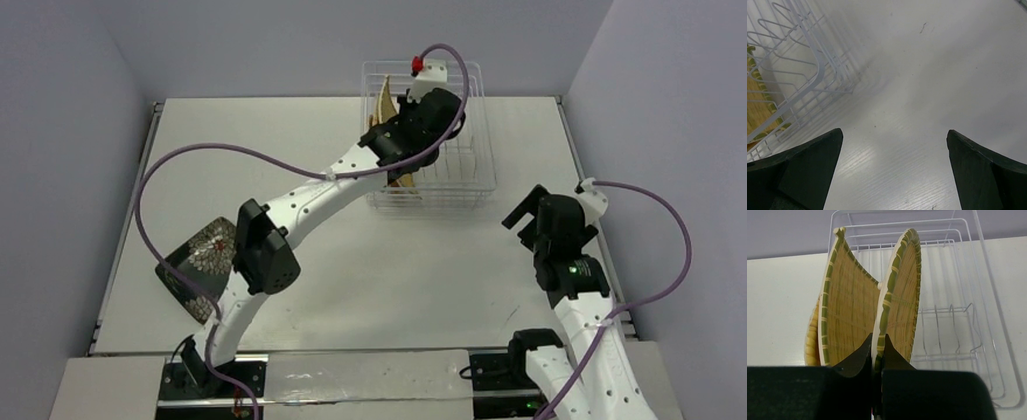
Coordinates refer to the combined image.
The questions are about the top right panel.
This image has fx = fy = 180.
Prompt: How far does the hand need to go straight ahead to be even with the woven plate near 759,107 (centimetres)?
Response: 13.7cm

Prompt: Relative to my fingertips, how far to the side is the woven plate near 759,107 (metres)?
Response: left 0.258m

